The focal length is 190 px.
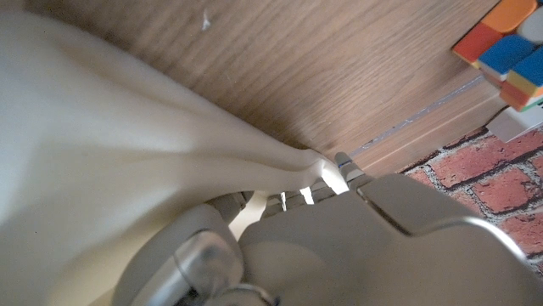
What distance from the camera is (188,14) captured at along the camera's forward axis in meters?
0.079

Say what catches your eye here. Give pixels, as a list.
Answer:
- memory foam [101,145]
